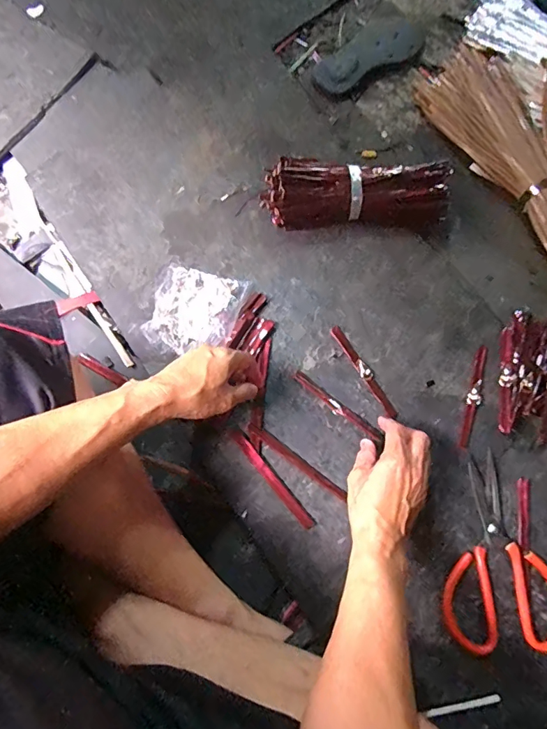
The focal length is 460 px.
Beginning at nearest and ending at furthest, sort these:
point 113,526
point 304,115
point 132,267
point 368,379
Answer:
point 113,526
point 368,379
point 132,267
point 304,115

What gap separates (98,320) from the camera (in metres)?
0.639

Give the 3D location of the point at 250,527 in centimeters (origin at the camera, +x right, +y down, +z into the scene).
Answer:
(-2.8, 19.9, 56.1)

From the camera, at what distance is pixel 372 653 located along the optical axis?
366mm

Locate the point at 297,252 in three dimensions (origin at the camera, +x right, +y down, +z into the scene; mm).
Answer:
(35, -161, 660)

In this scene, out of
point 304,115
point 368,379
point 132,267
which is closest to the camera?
point 368,379

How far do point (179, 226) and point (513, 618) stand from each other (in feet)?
2.158

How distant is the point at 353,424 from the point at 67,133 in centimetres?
62.2

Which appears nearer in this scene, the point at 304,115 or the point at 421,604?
the point at 421,604

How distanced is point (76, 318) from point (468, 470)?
550 millimetres

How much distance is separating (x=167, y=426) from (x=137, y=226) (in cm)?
30.3

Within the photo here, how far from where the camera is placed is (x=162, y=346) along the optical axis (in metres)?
0.579

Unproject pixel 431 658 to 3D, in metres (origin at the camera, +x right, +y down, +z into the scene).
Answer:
(0.177, 0.331, 0.516)

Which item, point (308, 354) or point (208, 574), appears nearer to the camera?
point (208, 574)

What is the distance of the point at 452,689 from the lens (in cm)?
51.1

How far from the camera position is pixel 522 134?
69.0 cm

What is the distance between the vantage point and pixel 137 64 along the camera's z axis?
0.747 m

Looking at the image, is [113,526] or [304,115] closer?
[113,526]

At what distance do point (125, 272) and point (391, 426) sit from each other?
421mm

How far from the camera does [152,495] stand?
0.497 metres

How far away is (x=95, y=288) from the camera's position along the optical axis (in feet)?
2.114

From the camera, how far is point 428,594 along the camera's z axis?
0.535m

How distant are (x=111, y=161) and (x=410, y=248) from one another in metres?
0.462
